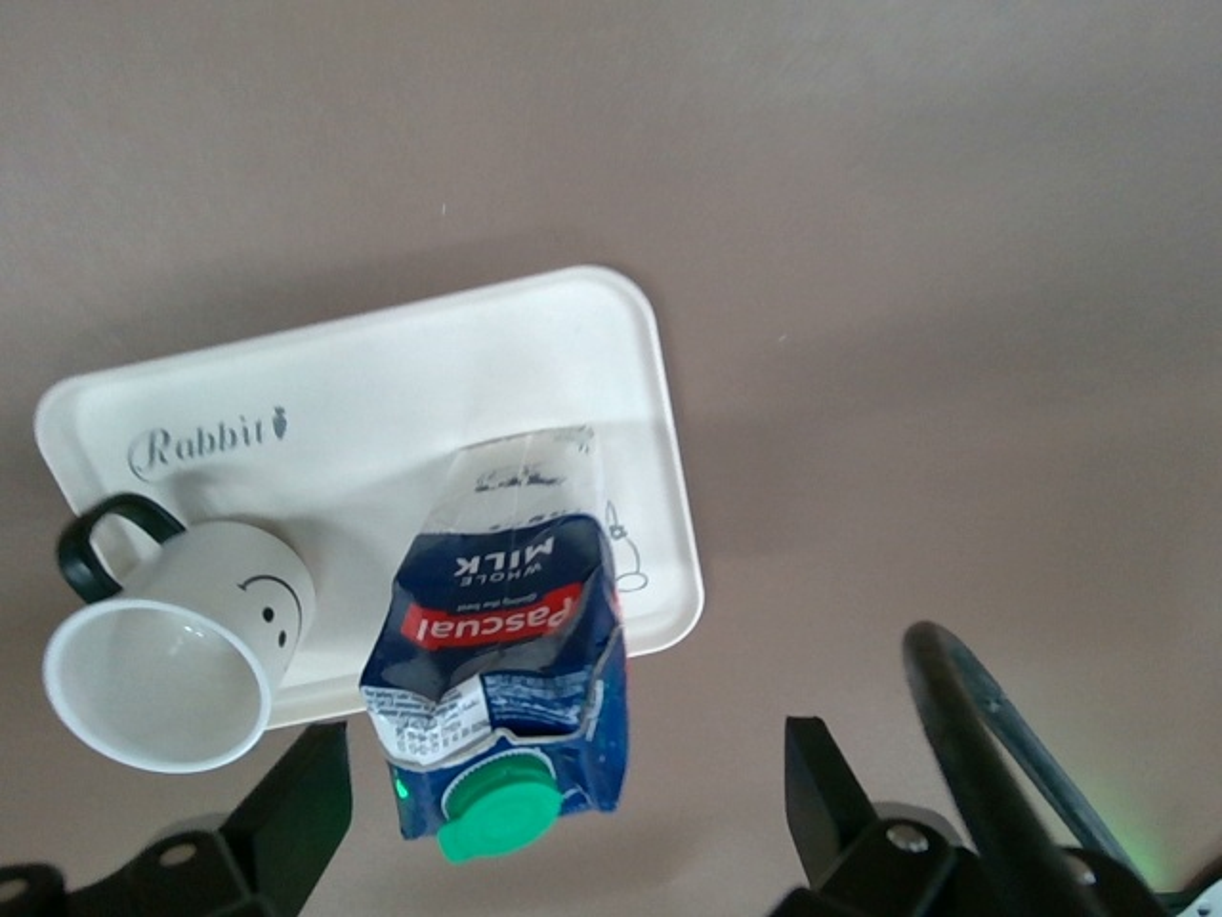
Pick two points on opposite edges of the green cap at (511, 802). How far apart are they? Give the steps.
Physical span ≈ 3.2 cm
Edges: (443, 825), (555, 788)
Span in pixels = √((555 − 443)² + (825 − 788)²) = 118 px
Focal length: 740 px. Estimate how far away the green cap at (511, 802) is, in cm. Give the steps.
Depth = focal length × physical span ÷ span in pixels = 740 × 3.2 ÷ 118 = 20.1 cm
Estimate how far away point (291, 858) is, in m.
0.12
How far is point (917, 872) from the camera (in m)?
0.10
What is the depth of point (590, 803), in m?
0.23
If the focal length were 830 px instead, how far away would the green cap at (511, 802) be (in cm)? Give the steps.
Depth = focal length × physical span ÷ span in pixels = 830 × 3.2 ÷ 118 = 22.5 cm
